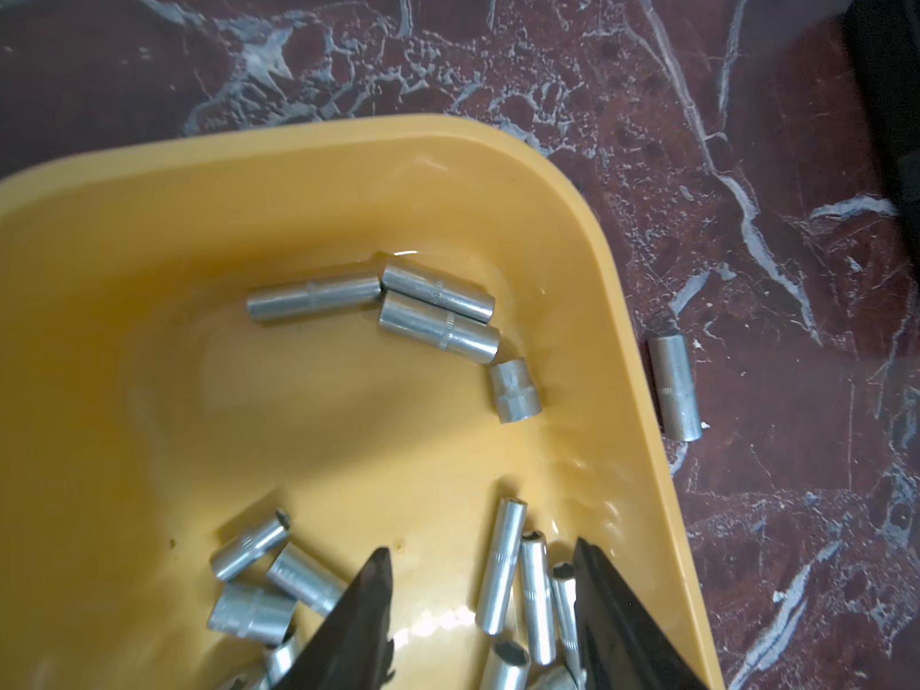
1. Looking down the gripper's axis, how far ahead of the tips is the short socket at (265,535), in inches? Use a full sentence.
The forward distance from the fingertips along the tool axis to the short socket at (265,535) is 1.1 in.
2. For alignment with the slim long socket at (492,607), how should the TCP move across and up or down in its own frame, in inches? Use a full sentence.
To center the slim long socket at (492,607) on the tool axis, the gripper moves 0.1 in to the right and 2.7 in down.
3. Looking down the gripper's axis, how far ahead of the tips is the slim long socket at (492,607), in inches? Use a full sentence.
The forward distance from the fingertips along the tool axis to the slim long socket at (492,607) is 1.2 in.
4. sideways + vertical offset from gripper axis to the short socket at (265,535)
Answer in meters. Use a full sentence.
Aligning the claw with the short socket at (265,535) in the tool frame takes 0.075 m to the left and 0.026 m down.
